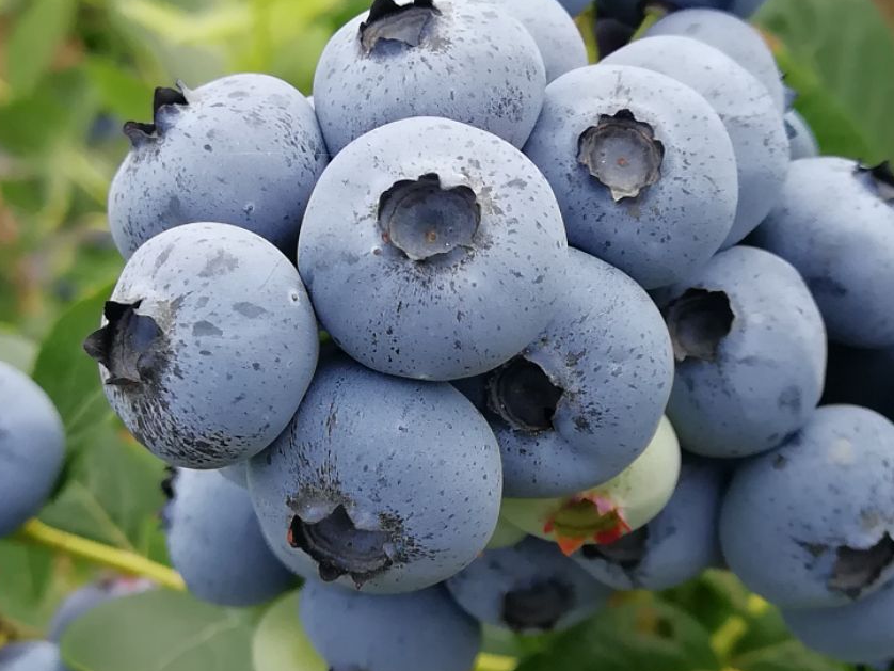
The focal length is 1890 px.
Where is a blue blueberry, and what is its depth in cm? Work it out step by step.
Location: (433, 249)
Opposite edges: (307, 214), (558, 286)
Apparent size = sqrt((558 - 307)^2 + (286 - 214)^2) = 261 px
Real size ≈ 1.6 cm
Depth = focal length * real size / apparent size = 1890 * 1.6 / 261 = 11.6 cm
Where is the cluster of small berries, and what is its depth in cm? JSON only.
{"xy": [558, 313], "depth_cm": 12.3}
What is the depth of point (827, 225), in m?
0.144
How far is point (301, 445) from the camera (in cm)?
12.1
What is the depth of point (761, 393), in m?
0.137
